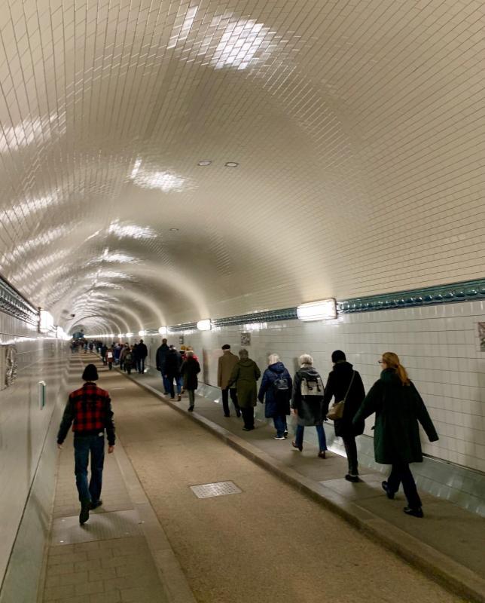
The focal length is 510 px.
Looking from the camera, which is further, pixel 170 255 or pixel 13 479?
pixel 170 255

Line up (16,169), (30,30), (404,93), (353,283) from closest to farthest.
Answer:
(30,30), (16,169), (404,93), (353,283)

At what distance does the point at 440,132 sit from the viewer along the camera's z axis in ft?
15.2

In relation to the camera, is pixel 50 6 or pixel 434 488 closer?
pixel 50 6

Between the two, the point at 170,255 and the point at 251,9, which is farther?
the point at 170,255

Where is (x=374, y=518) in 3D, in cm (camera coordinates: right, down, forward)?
(131, 215, 508)

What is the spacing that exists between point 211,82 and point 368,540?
4559mm

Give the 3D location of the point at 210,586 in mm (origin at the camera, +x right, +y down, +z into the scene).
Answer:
(-255, 2270, 4078)

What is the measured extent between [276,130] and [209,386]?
1103 centimetres

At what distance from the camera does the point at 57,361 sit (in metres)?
14.9

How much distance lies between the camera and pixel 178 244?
11711 mm

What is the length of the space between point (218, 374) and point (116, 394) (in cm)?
697

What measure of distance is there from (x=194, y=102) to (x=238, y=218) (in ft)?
12.3

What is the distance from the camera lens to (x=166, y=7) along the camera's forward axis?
3.46m

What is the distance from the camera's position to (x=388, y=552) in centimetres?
458

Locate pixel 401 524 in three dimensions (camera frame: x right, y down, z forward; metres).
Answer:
(1.52, 2.15, 4.93)

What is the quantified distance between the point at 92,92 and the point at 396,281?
4180mm

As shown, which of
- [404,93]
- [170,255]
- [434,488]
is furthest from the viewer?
[170,255]

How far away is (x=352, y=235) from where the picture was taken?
6.86 meters

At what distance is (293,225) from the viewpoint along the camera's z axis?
791cm

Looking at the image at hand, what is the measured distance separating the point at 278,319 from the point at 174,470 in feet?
12.3

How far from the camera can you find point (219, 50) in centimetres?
429

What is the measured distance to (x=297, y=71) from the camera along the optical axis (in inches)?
184
